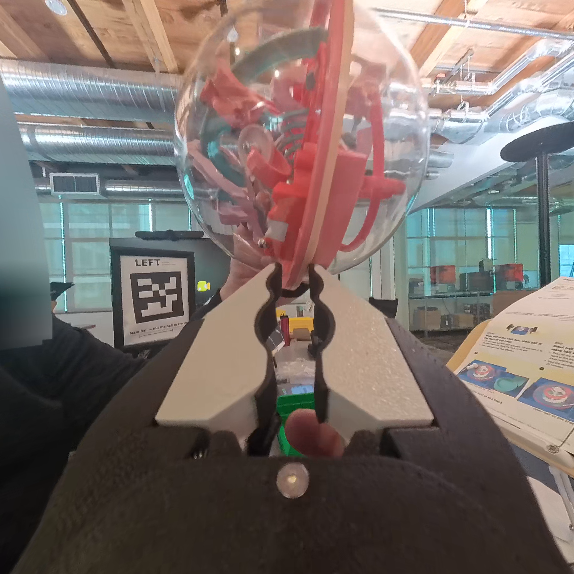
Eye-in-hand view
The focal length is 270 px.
(1) What is the true 3D distance from the spot at pixel [436, 43] to the spot at pixel [358, 51]? A rough figure will do. Spell it out.
Solution: three hundred thirty-four centimetres
(2) What's the camera depth reading for the spot at pixel [118, 86]? A rough figure will do. Spell it out.
Solution: two hundred fifty-two centimetres
(3) What depth would a depth sensor at the camera report for the spot at pixel [150, 115]? A rough figure will do. Spell it out.
Solution: two hundred seventy-seven centimetres
(4) What distance separates the spot at pixel [492, 333] from the camera? A rough figure will do. Spell it out.
Solution: fifty-seven centimetres
(5) Report the depth value at the spot at pixel [111, 177]. A rough figure will do. Spell it out.
Solution: four hundred sixty centimetres
(6) How far apart are the spot at pixel [111, 177] and the spot at pixel [150, 115] in real space, point to point? A rough figure will do. Spell it out.
Solution: two hundred thirty-eight centimetres
